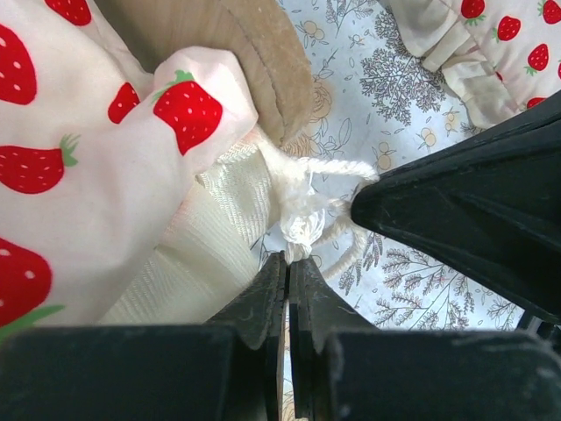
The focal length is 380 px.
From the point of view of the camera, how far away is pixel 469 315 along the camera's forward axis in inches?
10.97

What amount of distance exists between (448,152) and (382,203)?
0.093 feet

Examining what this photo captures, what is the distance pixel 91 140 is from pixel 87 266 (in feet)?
0.091

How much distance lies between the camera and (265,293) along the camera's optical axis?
9.7 centimetres

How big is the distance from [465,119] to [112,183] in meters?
0.295

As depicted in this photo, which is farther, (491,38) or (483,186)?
(491,38)

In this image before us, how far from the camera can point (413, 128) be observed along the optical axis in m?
0.280

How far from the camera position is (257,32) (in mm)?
83

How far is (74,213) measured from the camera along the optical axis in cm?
7.4

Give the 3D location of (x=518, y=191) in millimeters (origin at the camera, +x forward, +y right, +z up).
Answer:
(113, 74, 6)

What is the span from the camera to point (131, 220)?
76 mm

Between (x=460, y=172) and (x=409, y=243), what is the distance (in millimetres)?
31

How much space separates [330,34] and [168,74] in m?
0.209

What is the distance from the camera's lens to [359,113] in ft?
0.872

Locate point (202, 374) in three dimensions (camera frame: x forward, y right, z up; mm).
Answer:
(31, -6, -13)

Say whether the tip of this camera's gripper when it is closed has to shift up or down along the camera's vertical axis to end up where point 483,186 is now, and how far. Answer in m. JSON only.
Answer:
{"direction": "up", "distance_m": 0.028}

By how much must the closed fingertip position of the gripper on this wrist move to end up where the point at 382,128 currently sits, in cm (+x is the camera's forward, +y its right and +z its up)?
(12.2, 6.9, 8.0)

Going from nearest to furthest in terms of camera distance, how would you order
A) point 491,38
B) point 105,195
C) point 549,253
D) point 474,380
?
point 474,380, point 105,195, point 549,253, point 491,38

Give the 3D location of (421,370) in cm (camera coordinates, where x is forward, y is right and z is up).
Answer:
(3.0, 1.2, -1.3)

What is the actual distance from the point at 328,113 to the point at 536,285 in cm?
17.2

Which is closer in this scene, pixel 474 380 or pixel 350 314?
pixel 474 380

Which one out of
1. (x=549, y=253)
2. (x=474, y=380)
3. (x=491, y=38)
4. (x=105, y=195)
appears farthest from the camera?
(x=491, y=38)

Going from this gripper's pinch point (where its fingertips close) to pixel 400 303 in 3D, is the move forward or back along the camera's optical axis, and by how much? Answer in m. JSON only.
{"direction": "forward", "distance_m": 0.111}

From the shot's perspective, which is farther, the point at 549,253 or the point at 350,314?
the point at 549,253

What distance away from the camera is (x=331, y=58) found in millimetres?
263

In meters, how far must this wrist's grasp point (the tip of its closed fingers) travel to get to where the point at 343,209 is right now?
0.029

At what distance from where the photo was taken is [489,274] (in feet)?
0.411
